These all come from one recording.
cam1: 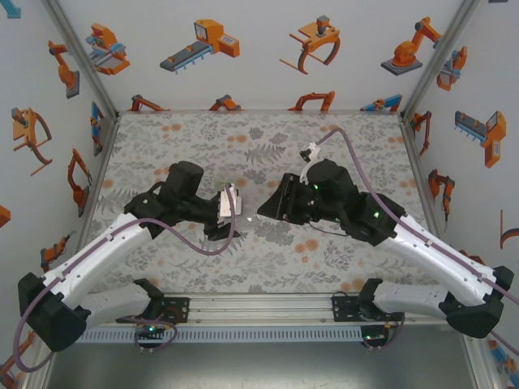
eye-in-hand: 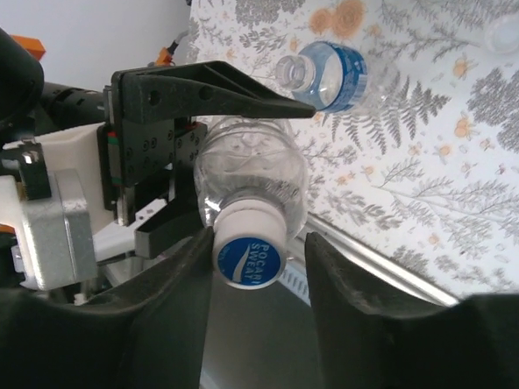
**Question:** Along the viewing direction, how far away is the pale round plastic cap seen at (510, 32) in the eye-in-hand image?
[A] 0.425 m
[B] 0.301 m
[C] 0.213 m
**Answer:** [B] 0.301 m

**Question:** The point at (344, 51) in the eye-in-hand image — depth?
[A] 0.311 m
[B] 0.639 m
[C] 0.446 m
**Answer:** [A] 0.311 m

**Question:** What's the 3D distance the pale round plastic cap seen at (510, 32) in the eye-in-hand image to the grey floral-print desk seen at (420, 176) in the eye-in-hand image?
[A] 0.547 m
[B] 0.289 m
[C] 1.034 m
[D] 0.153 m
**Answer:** [D] 0.153 m

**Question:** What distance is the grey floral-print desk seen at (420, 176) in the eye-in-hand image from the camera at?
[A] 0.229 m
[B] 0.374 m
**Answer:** [B] 0.374 m

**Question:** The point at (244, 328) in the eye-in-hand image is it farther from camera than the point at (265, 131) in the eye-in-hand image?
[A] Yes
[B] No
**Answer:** [A] Yes

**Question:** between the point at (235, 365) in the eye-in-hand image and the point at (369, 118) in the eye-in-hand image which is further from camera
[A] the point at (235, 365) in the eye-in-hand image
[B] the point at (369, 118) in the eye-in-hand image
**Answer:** [A] the point at (235, 365) in the eye-in-hand image

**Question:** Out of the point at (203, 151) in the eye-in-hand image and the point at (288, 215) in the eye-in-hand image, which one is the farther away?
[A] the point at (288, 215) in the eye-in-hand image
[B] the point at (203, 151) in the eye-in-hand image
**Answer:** [B] the point at (203, 151) in the eye-in-hand image

